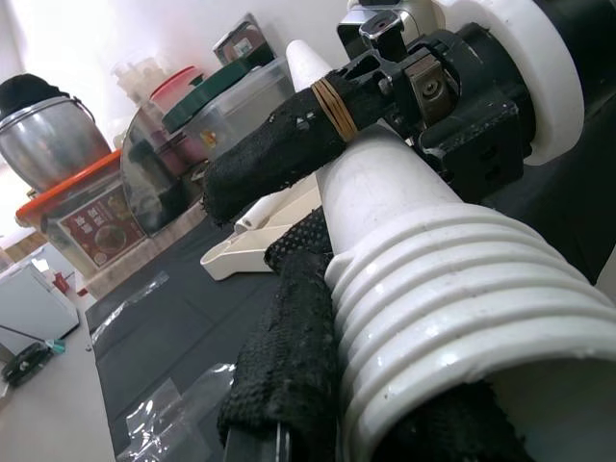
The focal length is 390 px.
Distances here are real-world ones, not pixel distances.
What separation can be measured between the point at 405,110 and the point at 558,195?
1.055 ft

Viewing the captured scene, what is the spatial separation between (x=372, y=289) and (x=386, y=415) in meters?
0.020

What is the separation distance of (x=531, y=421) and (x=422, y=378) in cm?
2.7

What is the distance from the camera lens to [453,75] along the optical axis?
10.9 cm

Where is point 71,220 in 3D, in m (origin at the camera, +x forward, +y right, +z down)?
(1.118, -0.688, -0.027)

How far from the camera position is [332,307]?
0.072m

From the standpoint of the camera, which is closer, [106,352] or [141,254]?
[106,352]

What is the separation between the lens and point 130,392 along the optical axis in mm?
454

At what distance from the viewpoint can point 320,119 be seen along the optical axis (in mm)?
114

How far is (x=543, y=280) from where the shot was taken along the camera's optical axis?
6.8cm

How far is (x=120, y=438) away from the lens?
0.385 metres

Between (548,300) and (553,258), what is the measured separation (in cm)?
1.4

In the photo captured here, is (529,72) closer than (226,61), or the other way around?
(529,72)

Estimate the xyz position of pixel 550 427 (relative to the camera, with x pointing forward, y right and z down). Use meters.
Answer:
(0.070, 0.042, 0.035)

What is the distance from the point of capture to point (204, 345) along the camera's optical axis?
45.6cm

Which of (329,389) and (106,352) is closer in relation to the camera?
(329,389)

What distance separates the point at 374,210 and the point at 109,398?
0.508 meters

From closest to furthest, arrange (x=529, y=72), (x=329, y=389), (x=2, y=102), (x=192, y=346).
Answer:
(x=329, y=389) < (x=529, y=72) < (x=192, y=346) < (x=2, y=102)

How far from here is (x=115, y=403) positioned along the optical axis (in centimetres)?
44.9

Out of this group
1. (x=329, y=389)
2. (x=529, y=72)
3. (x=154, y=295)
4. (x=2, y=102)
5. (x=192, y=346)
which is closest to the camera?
(x=329, y=389)

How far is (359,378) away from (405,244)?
2.4cm

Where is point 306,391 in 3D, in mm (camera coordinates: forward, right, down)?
(60, -1, 25)

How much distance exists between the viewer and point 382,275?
0.226 feet
